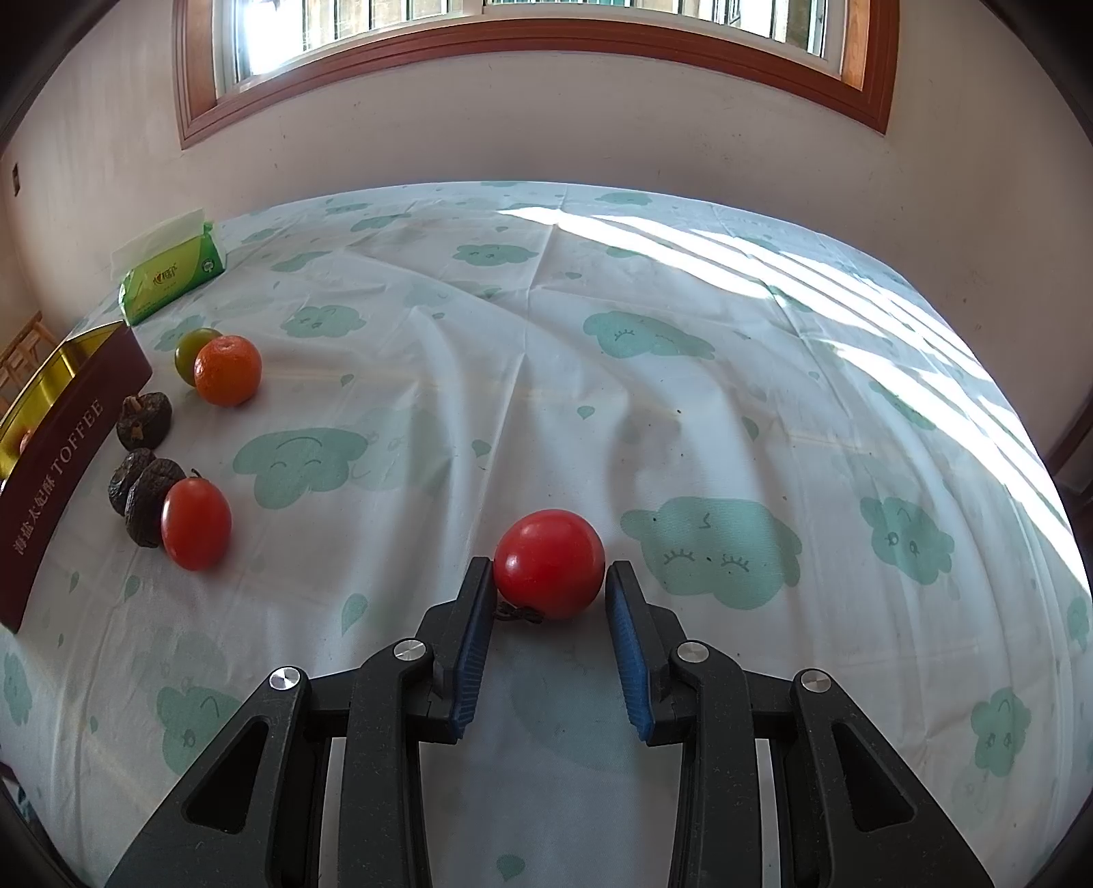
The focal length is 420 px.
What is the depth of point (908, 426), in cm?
18.3
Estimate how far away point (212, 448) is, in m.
0.161
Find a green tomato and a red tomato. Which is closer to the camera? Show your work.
Green tomato: pixel (195, 340), depth ≈ 17.1 cm
Red tomato: pixel (548, 559), depth ≈ 10.5 cm
Compare the depths: 10.5 < 17.1
Closer to the camera: red tomato
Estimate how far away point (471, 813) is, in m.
0.082
